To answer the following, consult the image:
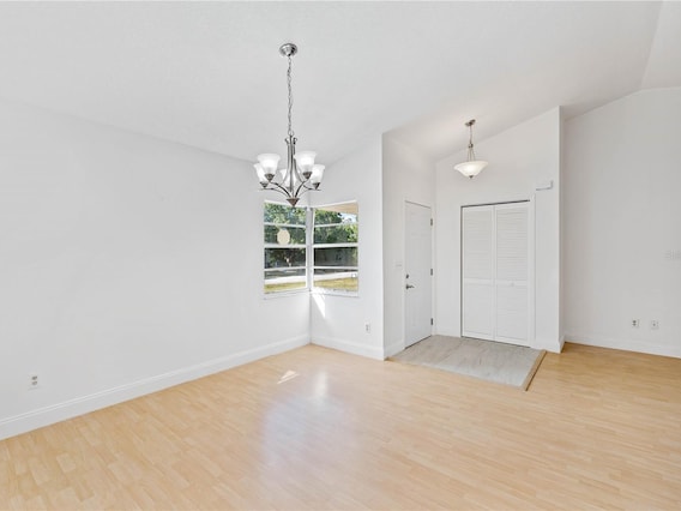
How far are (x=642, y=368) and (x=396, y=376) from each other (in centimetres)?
293

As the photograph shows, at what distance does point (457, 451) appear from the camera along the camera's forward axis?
250cm

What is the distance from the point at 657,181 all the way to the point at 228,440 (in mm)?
5997

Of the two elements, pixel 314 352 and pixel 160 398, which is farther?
pixel 314 352

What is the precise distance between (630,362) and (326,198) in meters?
4.40

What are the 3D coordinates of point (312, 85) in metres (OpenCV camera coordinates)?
(-0.26, -1.53, 3.14)

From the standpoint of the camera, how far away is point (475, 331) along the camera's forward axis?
5.47 m

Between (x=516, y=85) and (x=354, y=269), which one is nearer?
(x=516, y=85)

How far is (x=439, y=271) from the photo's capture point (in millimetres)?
5749

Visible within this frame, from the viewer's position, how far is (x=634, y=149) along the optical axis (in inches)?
194

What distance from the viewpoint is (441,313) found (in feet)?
18.8

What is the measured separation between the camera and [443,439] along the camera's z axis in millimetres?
2654

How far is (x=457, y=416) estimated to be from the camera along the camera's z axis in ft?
9.90

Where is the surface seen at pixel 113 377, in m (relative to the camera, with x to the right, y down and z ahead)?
(-2.15, 1.15, 3.20)

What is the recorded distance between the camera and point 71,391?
2927mm

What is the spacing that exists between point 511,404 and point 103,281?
392 centimetres

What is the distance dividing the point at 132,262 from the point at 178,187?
0.92 metres

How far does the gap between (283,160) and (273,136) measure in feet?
1.98

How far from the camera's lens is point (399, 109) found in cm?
385

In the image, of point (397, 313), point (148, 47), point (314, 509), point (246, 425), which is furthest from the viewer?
point (397, 313)

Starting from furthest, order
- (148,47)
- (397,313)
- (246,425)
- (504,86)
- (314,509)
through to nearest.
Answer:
(397,313) > (504,86) > (246,425) > (148,47) > (314,509)

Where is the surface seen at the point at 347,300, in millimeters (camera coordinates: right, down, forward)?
(83, 627, 4876)

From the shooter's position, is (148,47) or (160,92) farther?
(160,92)
